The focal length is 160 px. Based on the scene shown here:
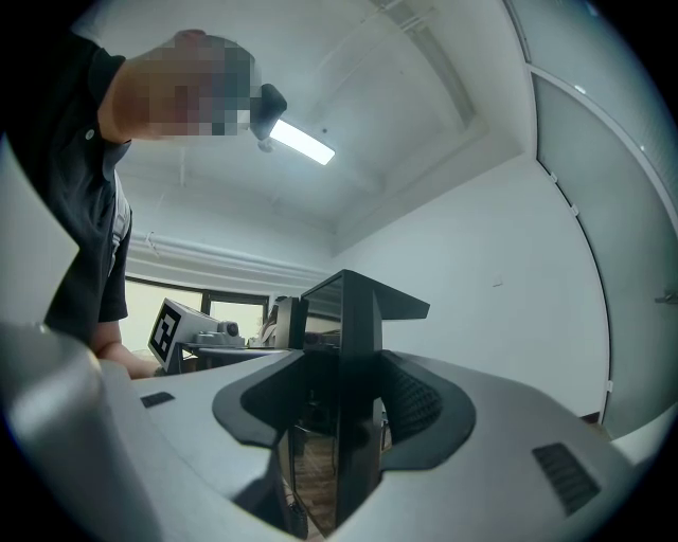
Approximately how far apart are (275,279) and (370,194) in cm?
207.5

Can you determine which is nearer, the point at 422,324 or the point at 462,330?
the point at 462,330

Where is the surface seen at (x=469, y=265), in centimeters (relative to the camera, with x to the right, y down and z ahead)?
(124.2, -5.3, 128.2)

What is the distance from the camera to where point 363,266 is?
96.26 inches

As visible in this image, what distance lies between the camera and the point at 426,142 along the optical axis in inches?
69.45

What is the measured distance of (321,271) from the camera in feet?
7.599

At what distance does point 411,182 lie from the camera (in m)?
1.948

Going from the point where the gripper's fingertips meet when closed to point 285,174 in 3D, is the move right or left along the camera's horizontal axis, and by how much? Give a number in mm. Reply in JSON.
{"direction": "left", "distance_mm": 817}

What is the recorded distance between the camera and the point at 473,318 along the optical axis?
1183 mm

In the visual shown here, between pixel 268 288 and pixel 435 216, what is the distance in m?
2.511

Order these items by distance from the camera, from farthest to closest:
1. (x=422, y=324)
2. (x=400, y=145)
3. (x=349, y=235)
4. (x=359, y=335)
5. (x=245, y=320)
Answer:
(x=349, y=235)
(x=245, y=320)
(x=400, y=145)
(x=422, y=324)
(x=359, y=335)

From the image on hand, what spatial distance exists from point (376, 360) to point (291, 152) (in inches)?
99.41

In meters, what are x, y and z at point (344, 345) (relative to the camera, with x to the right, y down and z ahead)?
(0.003, 0.042, 0.085)

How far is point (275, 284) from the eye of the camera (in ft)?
7.733

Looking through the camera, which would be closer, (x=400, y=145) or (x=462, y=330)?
(x=462, y=330)

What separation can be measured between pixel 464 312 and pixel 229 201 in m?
3.451

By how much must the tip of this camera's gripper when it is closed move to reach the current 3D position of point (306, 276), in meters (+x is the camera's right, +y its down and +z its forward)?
(-0.472, 0.036, 2.184)

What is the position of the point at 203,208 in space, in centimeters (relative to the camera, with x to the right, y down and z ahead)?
(-208.0, -96.4, 192.6)

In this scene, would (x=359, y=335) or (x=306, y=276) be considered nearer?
(x=359, y=335)

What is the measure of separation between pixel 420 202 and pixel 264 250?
2.363 m

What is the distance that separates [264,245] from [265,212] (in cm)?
60.7

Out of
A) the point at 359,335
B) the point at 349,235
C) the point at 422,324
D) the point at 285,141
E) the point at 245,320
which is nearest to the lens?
the point at 359,335

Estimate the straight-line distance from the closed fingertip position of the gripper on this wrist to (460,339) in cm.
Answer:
171.0

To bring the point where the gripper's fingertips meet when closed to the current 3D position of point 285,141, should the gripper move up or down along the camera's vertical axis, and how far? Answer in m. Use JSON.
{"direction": "up", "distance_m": 1.265}

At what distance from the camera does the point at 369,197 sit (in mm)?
2584

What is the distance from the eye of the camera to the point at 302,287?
2533 mm

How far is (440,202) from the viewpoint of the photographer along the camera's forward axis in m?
1.599
